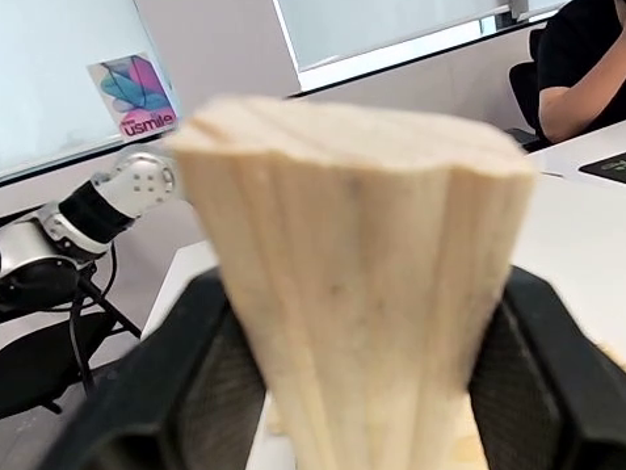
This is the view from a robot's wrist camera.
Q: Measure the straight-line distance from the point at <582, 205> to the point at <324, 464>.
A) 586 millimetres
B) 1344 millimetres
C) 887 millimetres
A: A
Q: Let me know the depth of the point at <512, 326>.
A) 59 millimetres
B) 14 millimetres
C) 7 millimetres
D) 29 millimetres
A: A
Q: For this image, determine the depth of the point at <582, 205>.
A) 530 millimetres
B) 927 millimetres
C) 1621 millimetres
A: A
